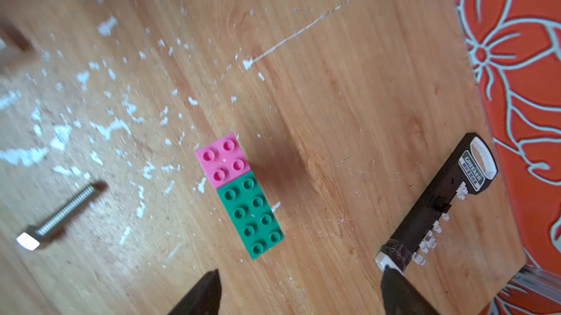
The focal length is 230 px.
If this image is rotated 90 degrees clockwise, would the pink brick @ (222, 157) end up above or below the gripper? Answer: above
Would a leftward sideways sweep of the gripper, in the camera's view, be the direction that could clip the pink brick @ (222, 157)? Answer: yes
